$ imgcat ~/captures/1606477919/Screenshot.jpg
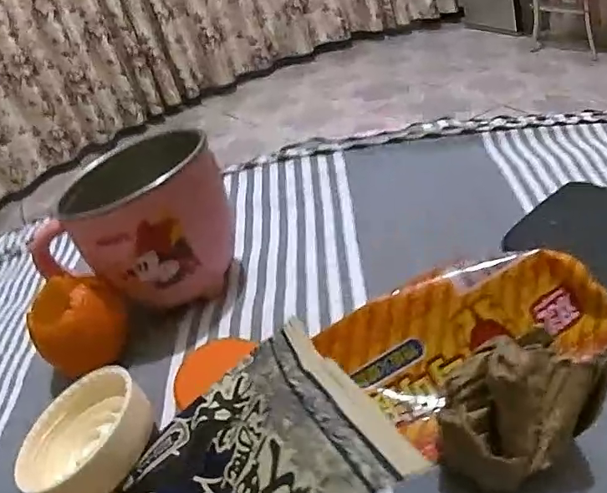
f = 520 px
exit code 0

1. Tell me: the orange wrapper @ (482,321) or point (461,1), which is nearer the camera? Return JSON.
{"answer": "orange wrapper @ (482,321)"}
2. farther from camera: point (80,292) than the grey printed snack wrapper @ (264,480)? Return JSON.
{"answer": true}
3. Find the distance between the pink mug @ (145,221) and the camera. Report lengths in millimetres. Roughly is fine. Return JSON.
{"answer_mm": 211}
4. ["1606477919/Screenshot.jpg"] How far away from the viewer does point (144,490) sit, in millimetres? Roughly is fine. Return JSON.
{"answer_mm": 143}
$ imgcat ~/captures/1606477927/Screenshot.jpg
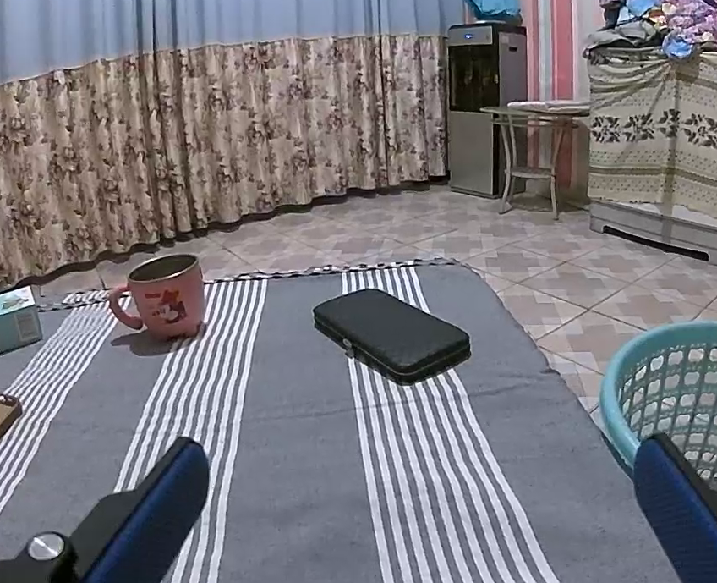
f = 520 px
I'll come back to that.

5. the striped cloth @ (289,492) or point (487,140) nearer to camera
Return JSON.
{"answer": "striped cloth @ (289,492)"}
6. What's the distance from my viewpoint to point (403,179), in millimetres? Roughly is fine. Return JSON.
{"answer_mm": 3155}
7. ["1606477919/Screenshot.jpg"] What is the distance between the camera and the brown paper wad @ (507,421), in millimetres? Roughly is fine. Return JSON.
{"answer_mm": 124}
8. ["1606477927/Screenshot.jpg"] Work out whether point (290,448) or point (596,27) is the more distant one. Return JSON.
{"answer": "point (596,27)"}
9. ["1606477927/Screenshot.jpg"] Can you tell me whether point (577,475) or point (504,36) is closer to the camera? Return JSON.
{"answer": "point (577,475)"}
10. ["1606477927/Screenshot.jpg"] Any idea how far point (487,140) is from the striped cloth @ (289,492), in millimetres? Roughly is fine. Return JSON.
{"answer_mm": 2820}
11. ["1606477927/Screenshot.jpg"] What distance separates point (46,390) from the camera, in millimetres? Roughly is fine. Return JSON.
{"answer_mm": 434}
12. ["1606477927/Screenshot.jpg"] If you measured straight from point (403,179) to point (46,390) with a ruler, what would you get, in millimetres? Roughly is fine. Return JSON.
{"answer_mm": 2888}
